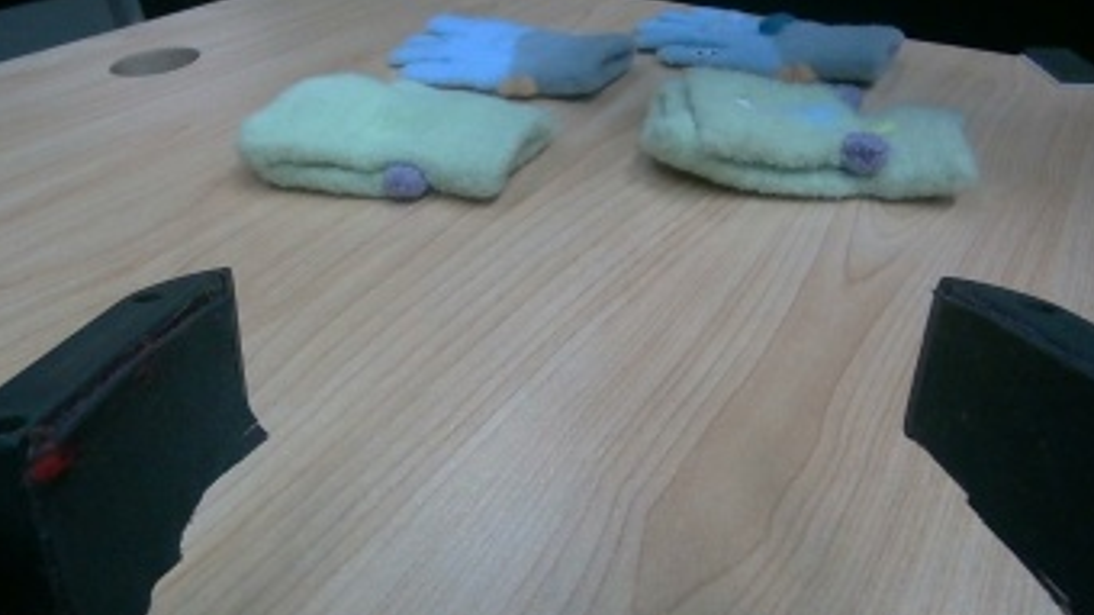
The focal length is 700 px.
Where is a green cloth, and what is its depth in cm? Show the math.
Location: (352, 123)
Edges: (244, 122), (532, 156)
Apparent span = √((532 - 244)² + (156 - 122)²) = 290 px
True span ≈ 11.2 cm
Depth = focal length · true span / apparent span = 700 · 11.2 / 290 = 27.0 cm
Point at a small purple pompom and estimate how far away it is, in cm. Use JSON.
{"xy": [863, 143], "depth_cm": 23.9}
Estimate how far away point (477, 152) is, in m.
0.25
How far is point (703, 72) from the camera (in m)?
0.28
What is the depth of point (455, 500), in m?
0.15
